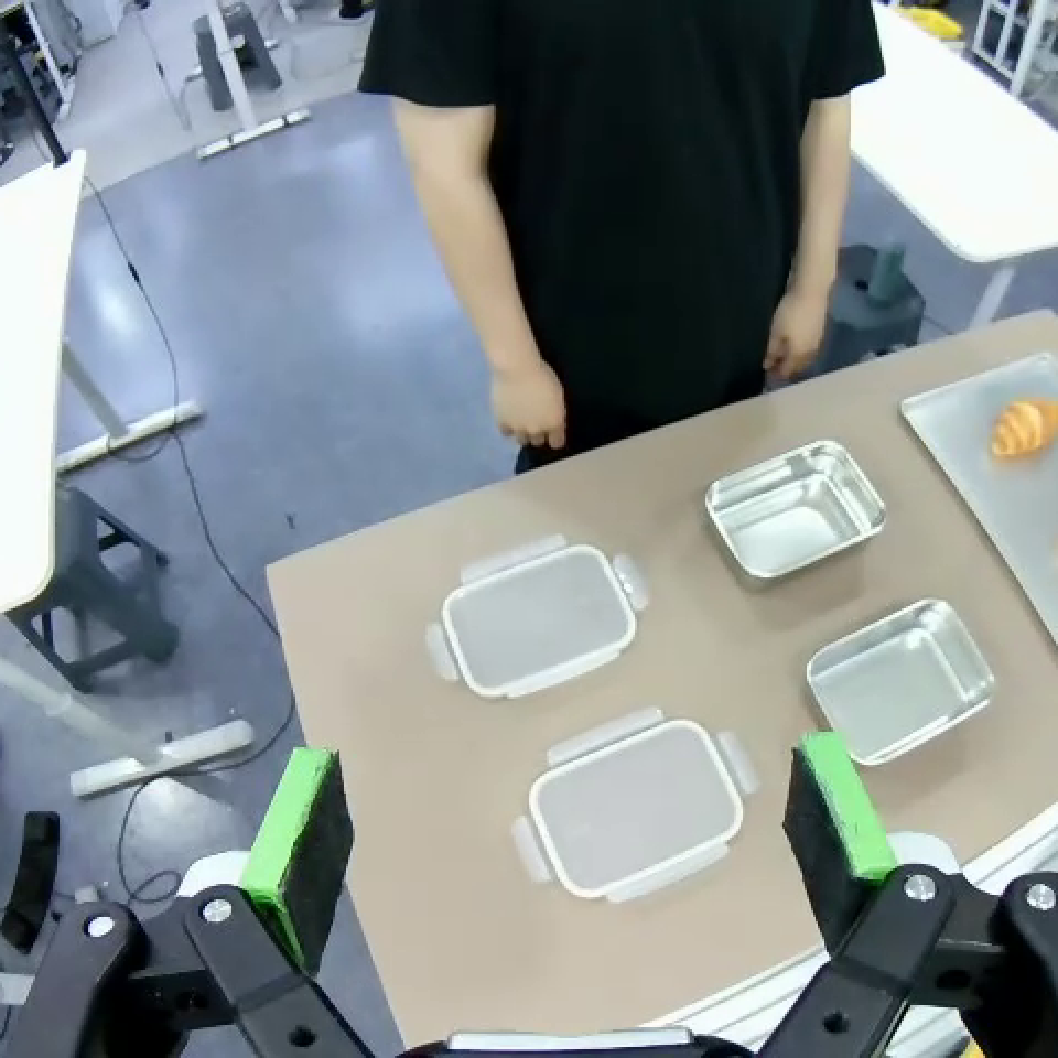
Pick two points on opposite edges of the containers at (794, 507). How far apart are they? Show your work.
Actual size ≈ 12.4 cm
Endpoints: (773, 459), (818, 560)
Size in pixels = √((818 - 773)² + (560 - 459)²) = 111 px
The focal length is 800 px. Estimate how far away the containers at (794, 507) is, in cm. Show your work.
Depth = focal length × actual size / size in pixels = 800 × 12.4 / 111 = 89.4 cm
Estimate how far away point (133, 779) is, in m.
1.600
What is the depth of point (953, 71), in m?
1.470
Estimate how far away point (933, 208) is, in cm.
119.1
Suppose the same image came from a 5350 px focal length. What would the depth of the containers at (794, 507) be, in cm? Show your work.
Depth = focal length × actual size / size in pixels = 5350 × 12.4 / 111 = 597.7 cm
